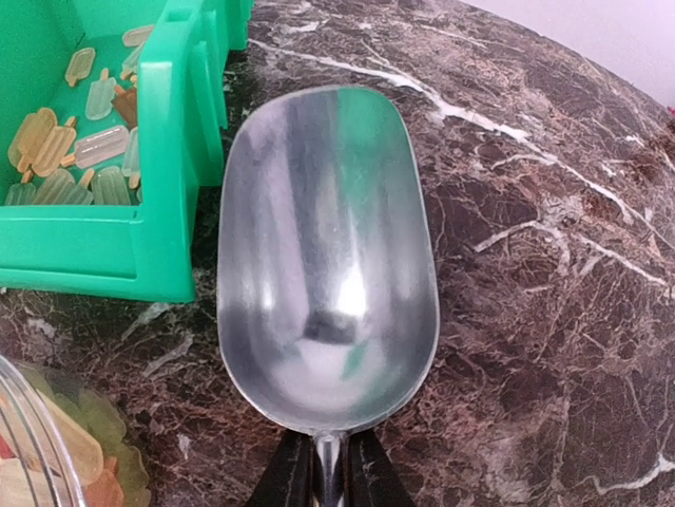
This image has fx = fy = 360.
Prompt: Should the operator aim the camera further left or right to frame the jar in the middle?
Options: right | left
Response: left

Prompt: Should a hand pushing the jar toward the gripper rest on its left side, camera's view?
Options: yes | no
Response: yes

